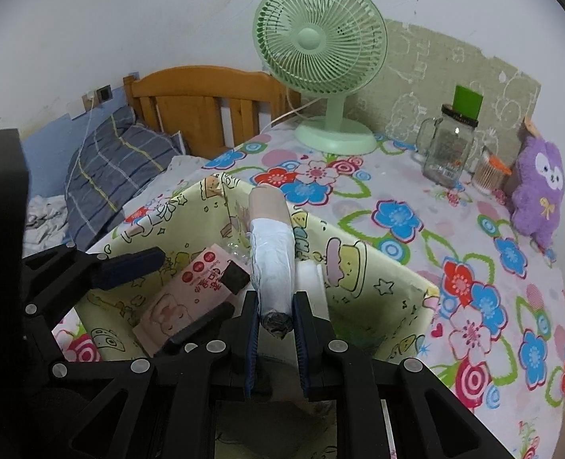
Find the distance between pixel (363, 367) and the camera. ~6.6 cm
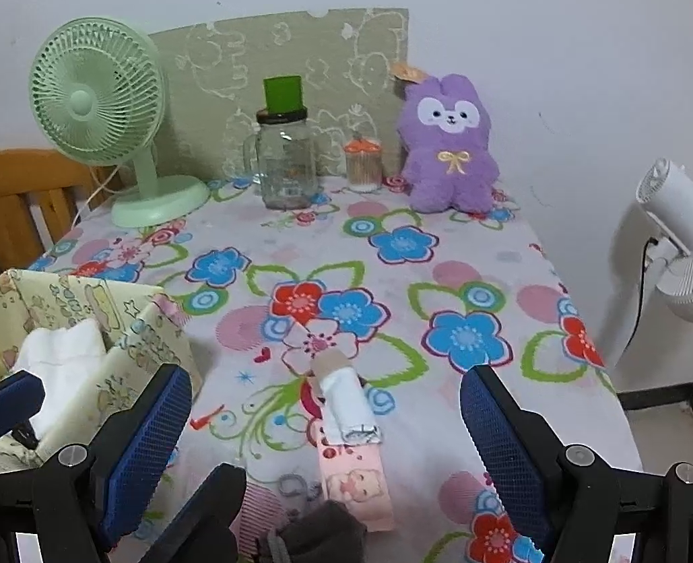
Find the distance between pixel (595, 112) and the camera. ~59.1 cm
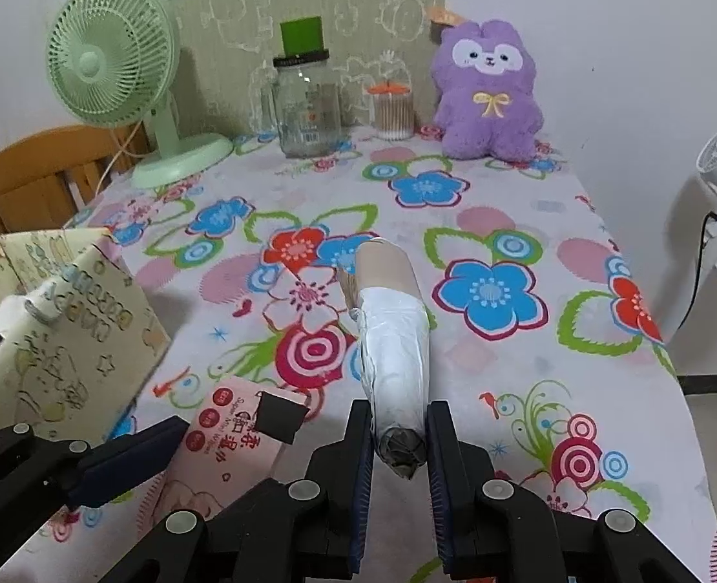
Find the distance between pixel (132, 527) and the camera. ~16.1 cm
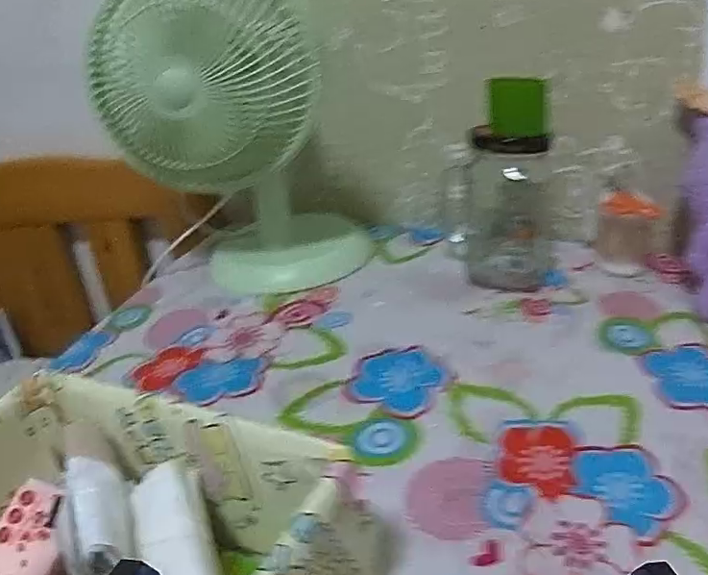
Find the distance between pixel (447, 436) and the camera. ~35.7 cm
